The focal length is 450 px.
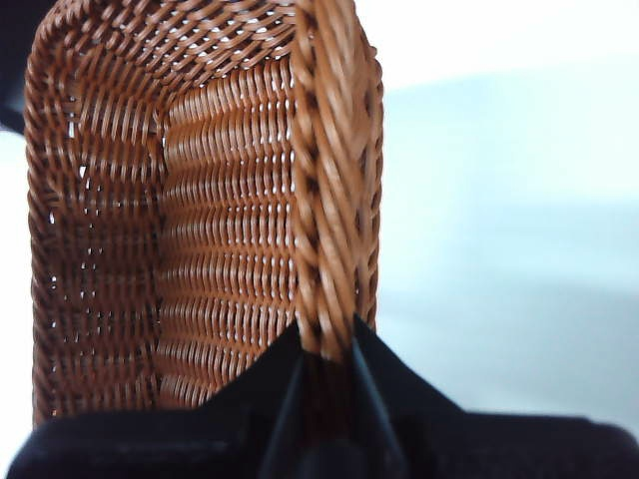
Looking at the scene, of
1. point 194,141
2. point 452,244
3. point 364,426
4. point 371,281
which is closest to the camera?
point 364,426

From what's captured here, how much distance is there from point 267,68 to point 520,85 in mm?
192

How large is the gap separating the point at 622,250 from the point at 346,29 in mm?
217

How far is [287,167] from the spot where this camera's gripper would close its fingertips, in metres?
0.099

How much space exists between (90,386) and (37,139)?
0.128 meters

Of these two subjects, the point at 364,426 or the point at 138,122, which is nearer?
the point at 364,426

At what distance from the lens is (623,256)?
247 millimetres

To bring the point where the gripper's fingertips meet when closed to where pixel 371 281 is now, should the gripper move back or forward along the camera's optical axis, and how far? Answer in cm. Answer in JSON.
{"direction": "forward", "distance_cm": 1.9}

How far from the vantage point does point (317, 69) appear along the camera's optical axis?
0.110 metres

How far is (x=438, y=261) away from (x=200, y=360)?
0.525ft

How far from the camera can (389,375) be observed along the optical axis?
9.3 cm

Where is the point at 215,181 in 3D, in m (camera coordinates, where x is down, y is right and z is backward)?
(-0.029, -0.057, -0.230)

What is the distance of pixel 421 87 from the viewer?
1.148 feet

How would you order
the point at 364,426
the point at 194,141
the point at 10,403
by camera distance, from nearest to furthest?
1. the point at 364,426
2. the point at 194,141
3. the point at 10,403

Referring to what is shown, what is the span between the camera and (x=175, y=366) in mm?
245

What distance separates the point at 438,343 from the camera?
0.279m

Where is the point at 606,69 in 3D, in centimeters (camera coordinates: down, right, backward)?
(-10.7, 17.7, -28.5)

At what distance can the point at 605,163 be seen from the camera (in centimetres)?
26.8

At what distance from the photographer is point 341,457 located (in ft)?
0.296

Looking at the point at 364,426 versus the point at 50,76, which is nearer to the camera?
the point at 364,426

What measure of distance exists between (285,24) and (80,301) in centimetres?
17.2

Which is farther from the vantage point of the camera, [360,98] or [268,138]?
[268,138]

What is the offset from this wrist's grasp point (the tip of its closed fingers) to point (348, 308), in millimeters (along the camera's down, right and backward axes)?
(-12, 4, 14)

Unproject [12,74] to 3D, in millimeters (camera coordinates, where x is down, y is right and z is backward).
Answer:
(-192, -369, -527)

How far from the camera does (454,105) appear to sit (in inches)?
13.02

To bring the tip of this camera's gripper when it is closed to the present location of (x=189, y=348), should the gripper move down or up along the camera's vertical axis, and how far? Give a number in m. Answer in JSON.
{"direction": "down", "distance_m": 0.029}

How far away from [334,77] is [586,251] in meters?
0.213
